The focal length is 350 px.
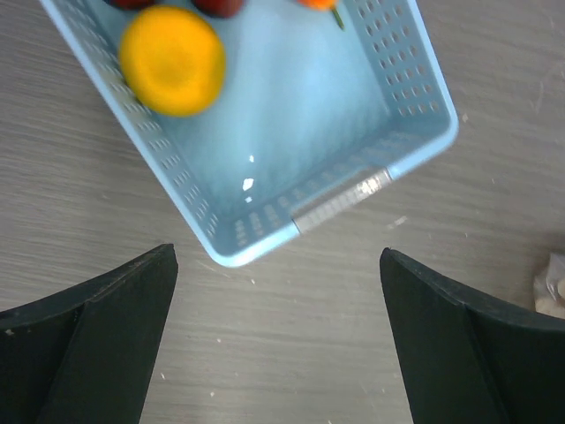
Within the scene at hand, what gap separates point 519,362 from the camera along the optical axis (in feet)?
0.204

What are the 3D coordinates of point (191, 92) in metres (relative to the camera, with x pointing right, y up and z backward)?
(-0.066, 0.087, -0.247)

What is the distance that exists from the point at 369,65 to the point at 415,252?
0.195 m

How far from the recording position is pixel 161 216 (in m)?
0.322

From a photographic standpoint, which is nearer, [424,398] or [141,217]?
[424,398]

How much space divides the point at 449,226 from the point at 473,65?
162mm

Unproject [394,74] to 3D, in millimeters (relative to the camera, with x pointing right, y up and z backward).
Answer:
(93, 116, -288)

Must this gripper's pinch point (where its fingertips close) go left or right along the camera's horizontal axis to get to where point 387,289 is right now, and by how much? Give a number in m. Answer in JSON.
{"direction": "right", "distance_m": 0.044}

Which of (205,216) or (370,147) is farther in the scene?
(370,147)

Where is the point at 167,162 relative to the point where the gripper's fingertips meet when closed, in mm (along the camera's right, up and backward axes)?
(-84, 55, -110)

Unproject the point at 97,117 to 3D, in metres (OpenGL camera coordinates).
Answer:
(-0.159, 0.083, -0.295)

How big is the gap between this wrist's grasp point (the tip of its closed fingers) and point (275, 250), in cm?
19.7

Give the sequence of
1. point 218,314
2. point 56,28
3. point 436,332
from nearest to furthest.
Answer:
point 436,332 < point 56,28 < point 218,314

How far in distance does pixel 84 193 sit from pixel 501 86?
1.354 ft

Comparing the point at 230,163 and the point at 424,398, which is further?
the point at 230,163

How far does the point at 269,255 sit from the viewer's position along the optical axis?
346mm

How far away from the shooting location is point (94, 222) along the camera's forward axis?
31.4cm

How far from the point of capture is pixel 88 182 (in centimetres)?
30.6

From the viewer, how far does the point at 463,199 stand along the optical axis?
364 mm

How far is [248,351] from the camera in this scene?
366mm

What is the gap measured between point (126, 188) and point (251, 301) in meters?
0.162

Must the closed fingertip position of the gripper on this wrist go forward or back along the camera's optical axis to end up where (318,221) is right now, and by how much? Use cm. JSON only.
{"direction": "forward", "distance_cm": 10.7}

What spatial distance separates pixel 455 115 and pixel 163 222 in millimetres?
261

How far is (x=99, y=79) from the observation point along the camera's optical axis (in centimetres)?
21.1

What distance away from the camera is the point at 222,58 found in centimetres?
25.6

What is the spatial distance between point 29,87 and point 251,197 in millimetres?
205

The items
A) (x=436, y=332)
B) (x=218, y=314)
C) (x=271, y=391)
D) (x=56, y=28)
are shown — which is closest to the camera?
(x=436, y=332)
